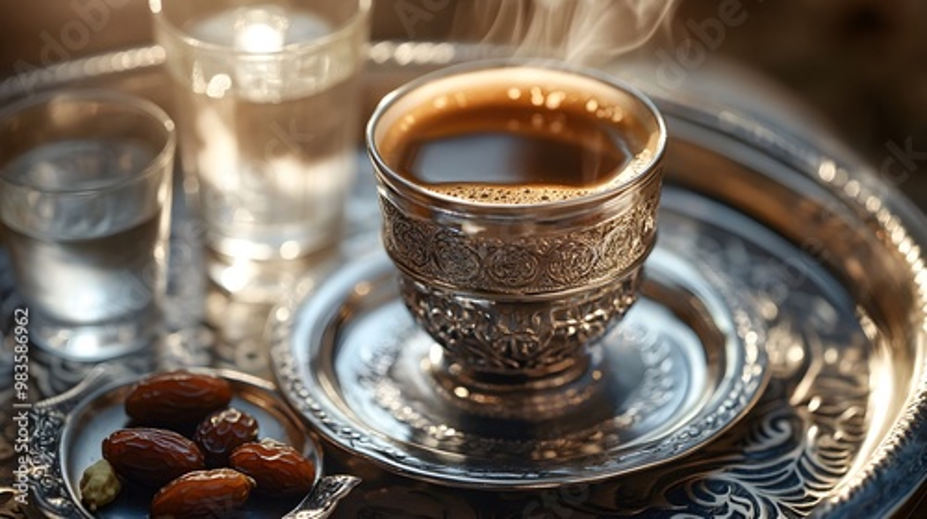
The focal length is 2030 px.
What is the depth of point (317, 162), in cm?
59.9
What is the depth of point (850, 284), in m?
0.582
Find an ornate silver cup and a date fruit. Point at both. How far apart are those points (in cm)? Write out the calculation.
Ornate silver cup: pixel (527, 243), depth ≈ 49.6 cm
Date fruit: pixel (177, 399), depth ≈ 52.0 cm
Gap in the image plane ≈ 9.7 cm
Depth gap = 52.0 - 49.6 = 2.4 cm
Distance = √(gap in the image plane² + depth gap²) = √(9.7² + 2.4²) = 10.0 cm
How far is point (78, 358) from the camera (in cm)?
55.2
